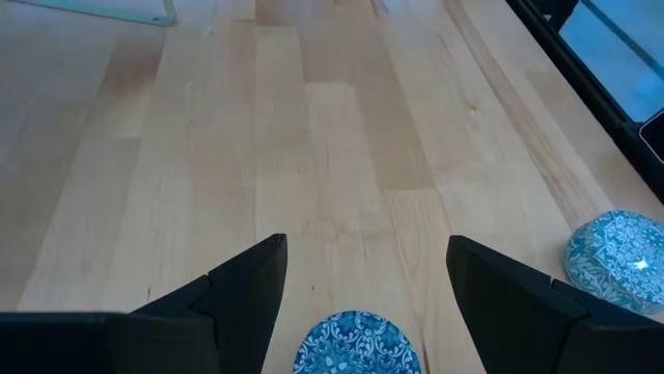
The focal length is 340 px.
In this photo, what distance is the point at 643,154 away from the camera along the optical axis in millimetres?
298

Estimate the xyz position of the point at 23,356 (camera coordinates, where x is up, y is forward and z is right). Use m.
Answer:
(-0.018, 0.036, -0.034)

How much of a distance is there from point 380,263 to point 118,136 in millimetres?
239

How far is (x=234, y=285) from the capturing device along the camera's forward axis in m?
0.070

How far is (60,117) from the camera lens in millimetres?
287

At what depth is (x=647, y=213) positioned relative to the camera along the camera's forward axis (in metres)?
0.273

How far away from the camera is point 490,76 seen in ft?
1.175

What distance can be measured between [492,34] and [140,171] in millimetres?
410

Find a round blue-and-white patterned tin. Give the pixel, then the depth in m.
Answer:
(358, 343), 0.168 m

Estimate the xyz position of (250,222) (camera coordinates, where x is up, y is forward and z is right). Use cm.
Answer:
(-2.4, 24.5, -6.2)

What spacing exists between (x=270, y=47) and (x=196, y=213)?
0.208m

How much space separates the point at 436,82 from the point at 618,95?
0.196 m

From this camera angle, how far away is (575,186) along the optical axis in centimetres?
28.4

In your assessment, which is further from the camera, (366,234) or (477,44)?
(477,44)

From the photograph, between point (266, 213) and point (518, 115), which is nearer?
point (266, 213)

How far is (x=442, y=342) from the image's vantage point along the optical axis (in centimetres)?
20.8

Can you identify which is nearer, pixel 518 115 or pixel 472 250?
pixel 472 250

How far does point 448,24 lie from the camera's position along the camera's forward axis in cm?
40.8

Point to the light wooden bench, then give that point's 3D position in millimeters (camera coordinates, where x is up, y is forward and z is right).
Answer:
(342, 156), at (29, 284, 7)
